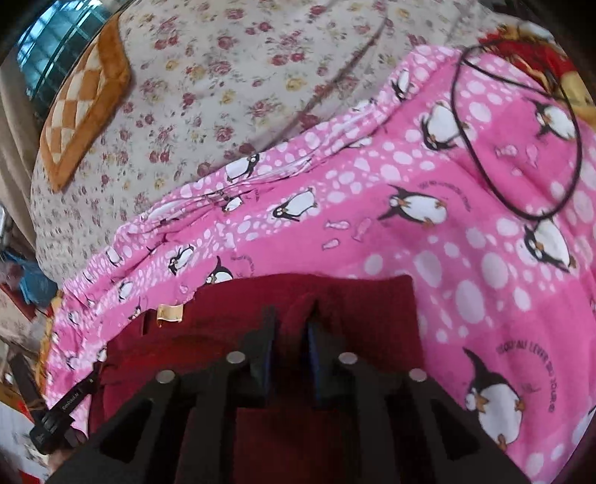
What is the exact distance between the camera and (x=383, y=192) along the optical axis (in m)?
0.178

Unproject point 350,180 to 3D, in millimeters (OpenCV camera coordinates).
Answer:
(51, -60, 215)

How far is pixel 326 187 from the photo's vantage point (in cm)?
23.2

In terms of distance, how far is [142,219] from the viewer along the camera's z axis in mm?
333

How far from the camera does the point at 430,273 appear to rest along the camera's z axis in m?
0.114

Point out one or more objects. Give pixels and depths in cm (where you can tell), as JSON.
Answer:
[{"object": "pink blanket", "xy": [466, 242], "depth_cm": 11.3}, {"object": "orange checked cushion", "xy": [81, 107]}, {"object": "floral sheet", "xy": [223, 93], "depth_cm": 27.5}]

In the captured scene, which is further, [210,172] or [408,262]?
[210,172]

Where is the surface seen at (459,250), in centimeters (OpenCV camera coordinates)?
(9.7, 0.4, 11.3)

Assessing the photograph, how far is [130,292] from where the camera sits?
0.338 metres

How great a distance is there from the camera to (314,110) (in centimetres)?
25.7

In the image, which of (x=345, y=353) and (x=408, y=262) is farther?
(x=408, y=262)

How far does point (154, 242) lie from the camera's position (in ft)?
1.121

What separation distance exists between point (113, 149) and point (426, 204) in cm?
51.8

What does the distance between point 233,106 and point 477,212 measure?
1.030 feet

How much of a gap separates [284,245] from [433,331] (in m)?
0.141

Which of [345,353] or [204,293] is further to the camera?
[204,293]

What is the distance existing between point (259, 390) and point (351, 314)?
66 millimetres

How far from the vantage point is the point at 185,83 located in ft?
0.897
